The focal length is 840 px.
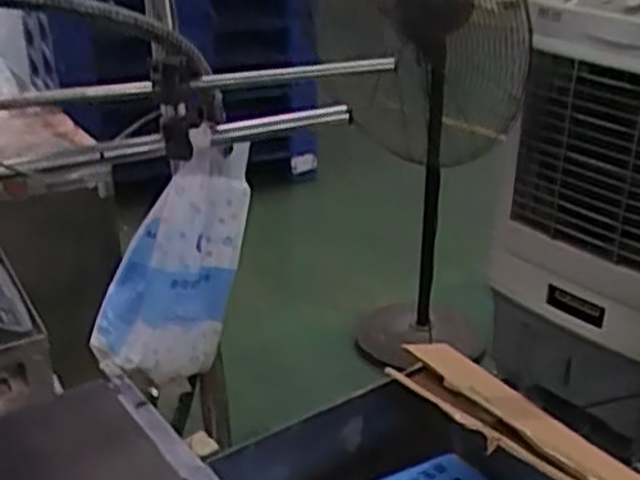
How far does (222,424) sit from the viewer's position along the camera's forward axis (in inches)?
49.07

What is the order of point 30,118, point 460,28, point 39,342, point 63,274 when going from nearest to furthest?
point 39,342, point 63,274, point 30,118, point 460,28

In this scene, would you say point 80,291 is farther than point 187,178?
Yes

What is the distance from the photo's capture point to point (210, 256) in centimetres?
103.8

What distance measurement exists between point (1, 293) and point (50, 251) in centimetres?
44.3

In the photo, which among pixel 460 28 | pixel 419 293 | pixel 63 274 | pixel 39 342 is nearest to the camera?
pixel 39 342

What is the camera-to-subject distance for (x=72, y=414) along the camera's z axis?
0.934 m

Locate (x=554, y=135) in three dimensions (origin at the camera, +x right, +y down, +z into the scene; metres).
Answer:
(0.633, -0.283, 2.229)

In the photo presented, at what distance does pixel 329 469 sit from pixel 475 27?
5.447 feet

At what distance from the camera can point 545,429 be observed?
0.901 meters

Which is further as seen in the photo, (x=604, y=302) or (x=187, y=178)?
(x=604, y=302)

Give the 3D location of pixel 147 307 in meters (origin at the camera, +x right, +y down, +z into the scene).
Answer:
(-0.204, 0.081, 1.010)

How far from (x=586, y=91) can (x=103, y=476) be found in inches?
65.54

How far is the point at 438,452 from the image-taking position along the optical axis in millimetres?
1035

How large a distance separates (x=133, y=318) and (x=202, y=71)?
0.311 m

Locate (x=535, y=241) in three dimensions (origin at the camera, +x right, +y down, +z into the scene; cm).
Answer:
(55.0, 0.3, 210.9)

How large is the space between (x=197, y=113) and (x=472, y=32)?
151.7cm

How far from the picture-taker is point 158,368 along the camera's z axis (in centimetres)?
104.9

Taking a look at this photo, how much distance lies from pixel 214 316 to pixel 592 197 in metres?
1.315

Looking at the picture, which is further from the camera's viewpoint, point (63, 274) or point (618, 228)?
point (618, 228)

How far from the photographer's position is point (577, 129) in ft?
6.978

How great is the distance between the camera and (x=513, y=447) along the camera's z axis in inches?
32.03

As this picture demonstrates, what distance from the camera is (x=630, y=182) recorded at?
2.016 metres
